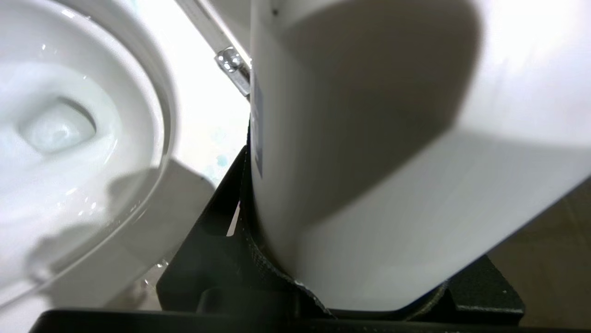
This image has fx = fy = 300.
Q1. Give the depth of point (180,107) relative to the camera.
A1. ~33.8 cm.

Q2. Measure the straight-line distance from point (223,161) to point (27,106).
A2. ~28.3 cm.

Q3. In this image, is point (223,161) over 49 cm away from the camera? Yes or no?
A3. No.

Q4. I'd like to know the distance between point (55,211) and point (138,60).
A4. ~21.7 cm.

